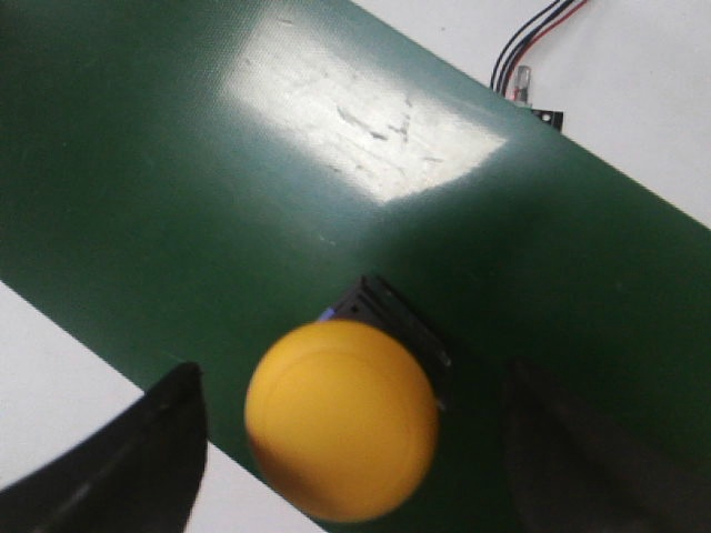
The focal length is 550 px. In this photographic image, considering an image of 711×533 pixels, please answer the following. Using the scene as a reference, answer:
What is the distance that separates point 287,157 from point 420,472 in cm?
11.0

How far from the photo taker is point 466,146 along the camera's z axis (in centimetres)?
17.2

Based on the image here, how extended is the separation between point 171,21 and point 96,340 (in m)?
0.113

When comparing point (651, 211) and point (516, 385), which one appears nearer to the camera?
point (516, 385)

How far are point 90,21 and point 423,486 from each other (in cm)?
19.3

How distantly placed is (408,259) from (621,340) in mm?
69

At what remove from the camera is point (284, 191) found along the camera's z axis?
0.597 feet

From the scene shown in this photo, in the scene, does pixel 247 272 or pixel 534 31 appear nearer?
pixel 247 272

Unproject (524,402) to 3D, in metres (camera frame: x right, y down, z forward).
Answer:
(0.031, 0.027, 0.098)

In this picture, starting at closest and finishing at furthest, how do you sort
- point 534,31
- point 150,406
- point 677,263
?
point 150,406 < point 677,263 < point 534,31

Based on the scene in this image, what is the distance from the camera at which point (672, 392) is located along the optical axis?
0.166m

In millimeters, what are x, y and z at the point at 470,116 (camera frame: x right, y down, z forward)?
(37, -43, 171)

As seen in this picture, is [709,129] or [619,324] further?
[709,129]

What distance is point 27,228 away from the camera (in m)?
0.197

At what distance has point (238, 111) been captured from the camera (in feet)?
0.602

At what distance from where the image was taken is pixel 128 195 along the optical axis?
191mm

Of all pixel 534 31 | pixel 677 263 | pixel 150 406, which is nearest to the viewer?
pixel 150 406

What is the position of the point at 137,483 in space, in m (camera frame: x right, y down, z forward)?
(-0.031, 0.033, 0.079)

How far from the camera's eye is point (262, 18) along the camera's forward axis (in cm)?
18.1

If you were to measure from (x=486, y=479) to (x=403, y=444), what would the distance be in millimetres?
83

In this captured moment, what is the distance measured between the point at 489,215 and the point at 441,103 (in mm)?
38

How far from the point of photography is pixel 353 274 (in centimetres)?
17.9

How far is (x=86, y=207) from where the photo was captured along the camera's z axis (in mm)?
193
